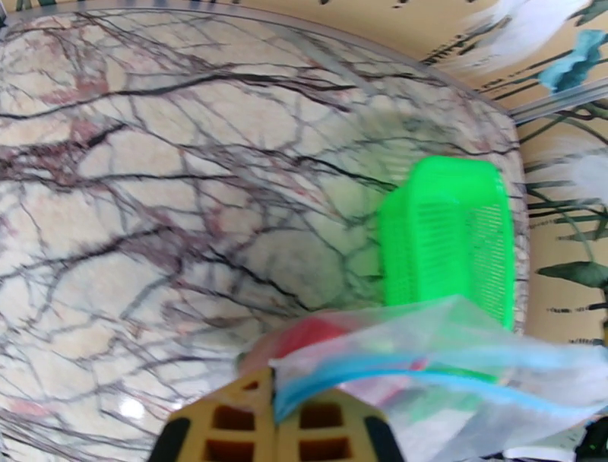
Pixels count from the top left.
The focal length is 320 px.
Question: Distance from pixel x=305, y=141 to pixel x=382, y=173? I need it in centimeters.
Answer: 12.4 centimeters

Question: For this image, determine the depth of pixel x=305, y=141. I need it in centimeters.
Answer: 38.8 centimeters

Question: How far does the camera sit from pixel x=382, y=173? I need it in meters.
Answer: 0.430 meters

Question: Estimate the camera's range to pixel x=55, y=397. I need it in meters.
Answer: 0.249 meters

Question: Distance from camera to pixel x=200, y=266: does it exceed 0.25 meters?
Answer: yes

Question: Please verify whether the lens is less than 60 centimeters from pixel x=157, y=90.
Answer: yes

